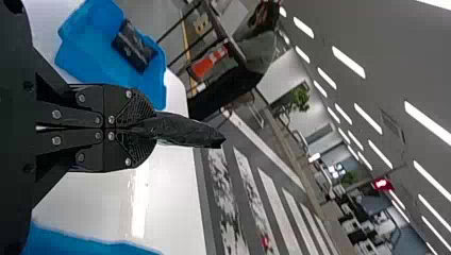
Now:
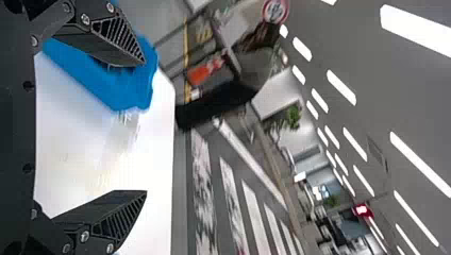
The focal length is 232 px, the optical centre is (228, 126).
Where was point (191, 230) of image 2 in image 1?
[215, 221]
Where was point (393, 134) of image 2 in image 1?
[407, 103]
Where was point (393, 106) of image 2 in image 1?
[404, 75]
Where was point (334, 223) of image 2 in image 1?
[354, 199]
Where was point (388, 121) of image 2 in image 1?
[401, 91]
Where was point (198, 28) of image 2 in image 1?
[195, 21]
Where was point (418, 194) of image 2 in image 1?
[439, 162]
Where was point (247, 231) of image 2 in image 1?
[269, 216]
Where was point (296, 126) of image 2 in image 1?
[305, 108]
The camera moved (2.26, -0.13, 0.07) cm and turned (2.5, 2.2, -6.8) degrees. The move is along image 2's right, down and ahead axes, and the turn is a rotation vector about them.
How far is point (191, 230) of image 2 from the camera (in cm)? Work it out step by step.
Match in image 1: (215, 221)
Lens distortion: small
With the camera's turn undone = (215, 221) rotated by (-2.5, -2.2, 6.8) degrees = (194, 231)
Disparity in x = 194 - 191 = 3 px, too small to triangulate
Depth by eye ≈ 193.4 cm
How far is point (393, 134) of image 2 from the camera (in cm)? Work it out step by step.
Match in image 1: (407, 103)
Lens distortion: small
With the camera's turn undone = (407, 103) rotated by (-2.5, -2.2, 6.8) degrees = (394, 134)
Disparity in x = 394 - 393 = 1 px, too small to triangulate
Depth by eye ≈ 391.3 cm
